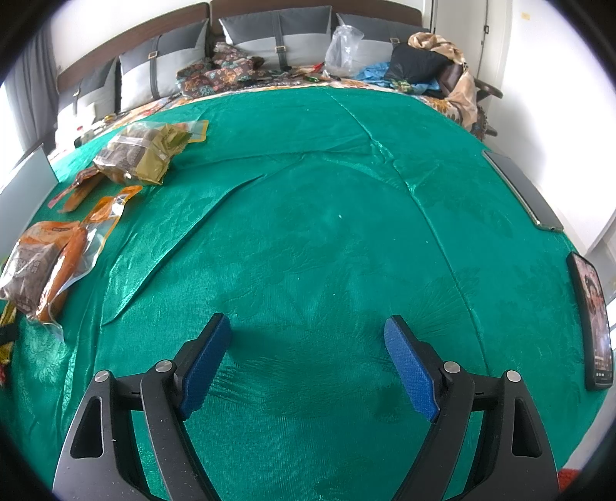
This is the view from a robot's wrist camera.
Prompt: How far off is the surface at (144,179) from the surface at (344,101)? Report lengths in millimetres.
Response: About 354mm.

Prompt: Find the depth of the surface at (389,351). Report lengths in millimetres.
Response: About 102mm.

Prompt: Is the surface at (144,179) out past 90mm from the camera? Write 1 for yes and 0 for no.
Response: 1

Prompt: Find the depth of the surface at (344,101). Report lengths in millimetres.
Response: About 362mm.

